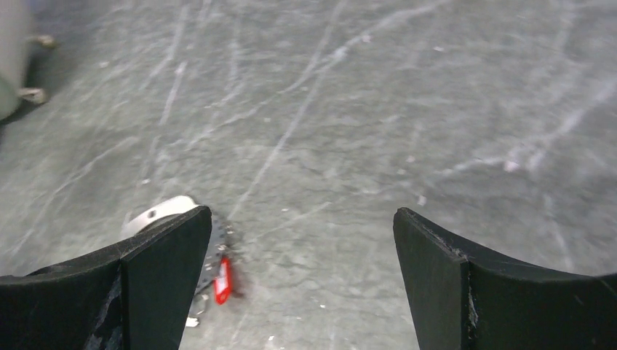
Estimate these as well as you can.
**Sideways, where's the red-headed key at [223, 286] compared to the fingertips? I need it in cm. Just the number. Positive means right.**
-7.9

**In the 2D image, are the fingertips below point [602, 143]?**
yes

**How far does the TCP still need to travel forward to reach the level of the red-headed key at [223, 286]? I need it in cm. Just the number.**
2.8

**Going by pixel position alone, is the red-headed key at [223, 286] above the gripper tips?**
no

